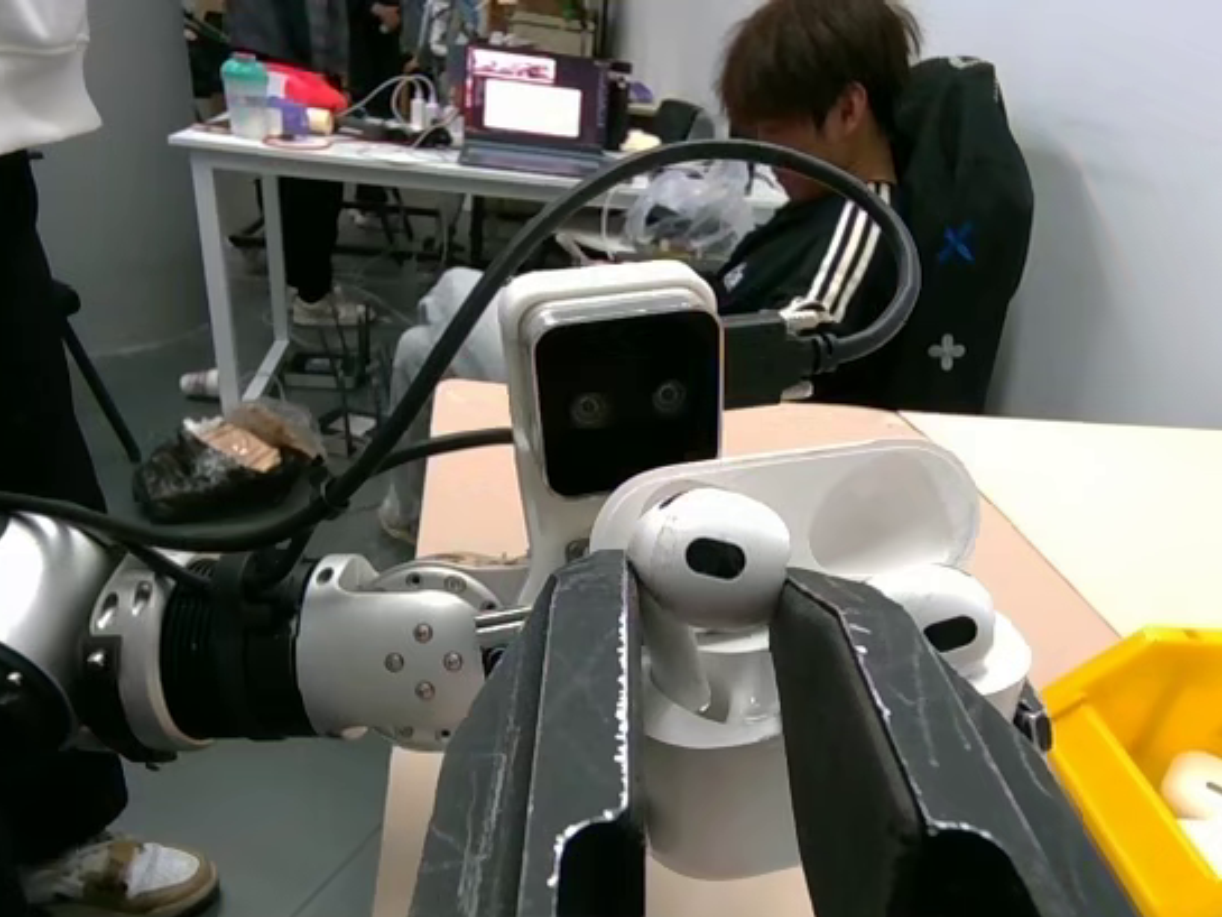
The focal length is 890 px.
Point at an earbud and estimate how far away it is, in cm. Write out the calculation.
Position in the image: (954, 610)
Edge pixels: (910, 570), (989, 646)
Size in the image = √((989 - 910)² + (646 - 570)²) = 110 px
Actual size ≈ 1.6 cm
Distance = focal length · actual size / size in the image = 890 · 1.6 / 110 = 12.9 cm
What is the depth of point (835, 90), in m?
1.01
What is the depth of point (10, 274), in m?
0.79
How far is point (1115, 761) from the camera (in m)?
0.33
